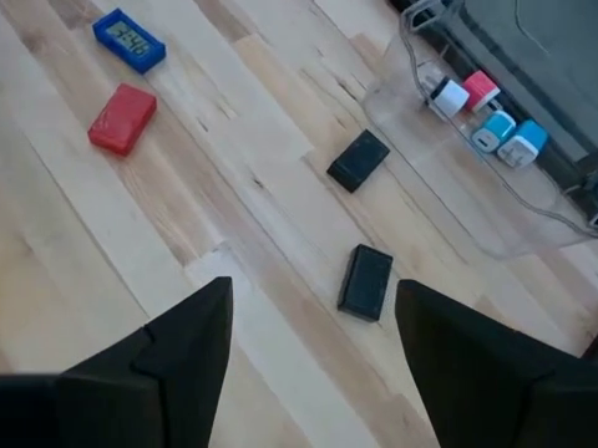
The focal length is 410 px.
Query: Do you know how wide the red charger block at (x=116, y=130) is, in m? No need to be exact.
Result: 0.04
